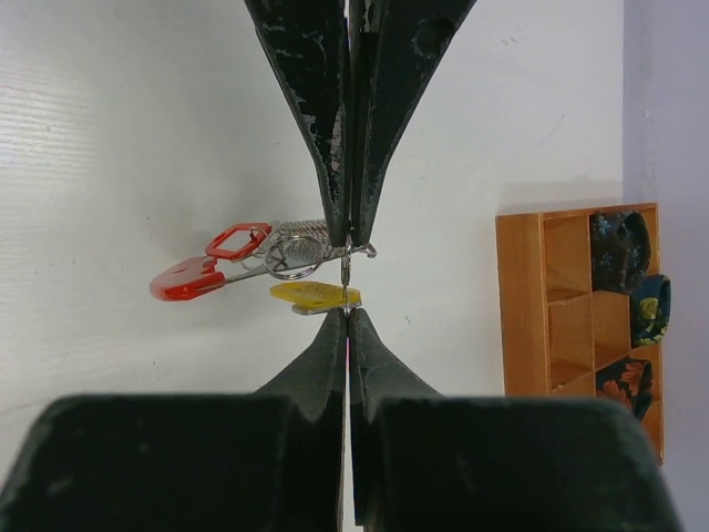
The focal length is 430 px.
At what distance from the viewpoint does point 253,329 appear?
0.288 meters

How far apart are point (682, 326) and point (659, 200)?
0.165 meters

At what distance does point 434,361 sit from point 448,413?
1.199ft

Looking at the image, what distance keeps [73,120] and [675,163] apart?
642 mm

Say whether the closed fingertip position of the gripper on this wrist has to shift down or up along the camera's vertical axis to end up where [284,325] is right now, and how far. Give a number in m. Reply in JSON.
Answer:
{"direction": "down", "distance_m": 0.023}

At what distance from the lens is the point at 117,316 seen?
9.56 inches

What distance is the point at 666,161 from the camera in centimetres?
55.1

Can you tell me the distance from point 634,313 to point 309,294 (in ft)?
1.573

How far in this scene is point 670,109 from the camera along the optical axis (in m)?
0.543

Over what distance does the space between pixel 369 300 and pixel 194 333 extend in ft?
0.443

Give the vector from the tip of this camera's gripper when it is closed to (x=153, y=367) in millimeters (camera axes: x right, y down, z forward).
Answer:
(-117, 42, 105)

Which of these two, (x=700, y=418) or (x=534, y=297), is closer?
(x=534, y=297)

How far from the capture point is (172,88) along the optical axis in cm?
25.5

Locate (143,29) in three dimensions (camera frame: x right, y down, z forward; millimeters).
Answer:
(-121, -137, 245)

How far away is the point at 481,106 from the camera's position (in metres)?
0.411

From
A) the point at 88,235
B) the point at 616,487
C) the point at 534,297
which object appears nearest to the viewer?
the point at 616,487

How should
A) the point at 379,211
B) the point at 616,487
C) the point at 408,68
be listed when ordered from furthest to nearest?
the point at 379,211, the point at 408,68, the point at 616,487

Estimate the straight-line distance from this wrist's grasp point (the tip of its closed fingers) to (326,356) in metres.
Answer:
0.052

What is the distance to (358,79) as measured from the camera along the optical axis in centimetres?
9.8

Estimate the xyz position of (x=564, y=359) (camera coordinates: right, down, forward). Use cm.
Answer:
(23.2, 10.2, 47.5)

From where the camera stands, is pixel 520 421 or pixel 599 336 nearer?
pixel 520 421

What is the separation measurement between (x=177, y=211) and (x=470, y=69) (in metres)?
0.298

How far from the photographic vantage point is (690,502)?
55.3cm

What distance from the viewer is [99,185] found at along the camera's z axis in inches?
9.28

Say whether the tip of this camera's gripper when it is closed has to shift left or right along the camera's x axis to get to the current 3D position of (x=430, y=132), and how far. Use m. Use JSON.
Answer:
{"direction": "right", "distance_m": 0.068}

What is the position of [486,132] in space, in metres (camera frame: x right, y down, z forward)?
(0.128, -0.131, 0.417)

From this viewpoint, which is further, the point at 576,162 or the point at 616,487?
the point at 576,162
